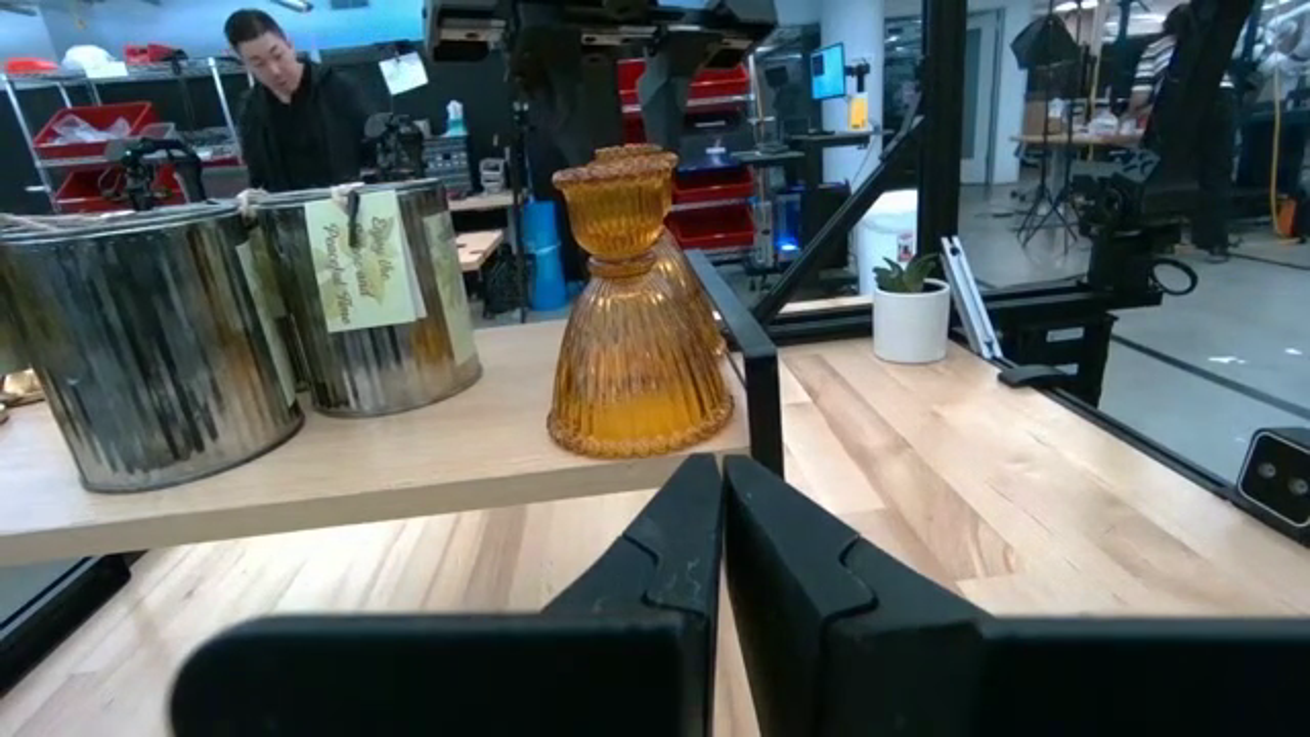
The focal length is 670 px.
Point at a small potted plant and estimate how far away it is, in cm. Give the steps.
Position in the image: (911, 297)
Edges: (910, 261), (910, 363)
Size in pixels = 363 − 261 = 102 px
Actual size ≈ 10.8 cm
Depth = focal length × actual size ÷ size in pixels = 670 × 10.8 ÷ 102 = 70.9 cm
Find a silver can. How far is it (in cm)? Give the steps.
Position in the image: (152, 347)
Edges: (109, 218), (193, 479)
Size in pixels = √((193 − 109)² + (479 − 218)²) = 274 px
Actual size ≈ 9.1 cm
Depth = focal length × actual size ÷ size in pixels = 670 × 9.1 ÷ 274 = 22.3 cm
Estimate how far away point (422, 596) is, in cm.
41.5
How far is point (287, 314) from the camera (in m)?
0.276
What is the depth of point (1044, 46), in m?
3.474
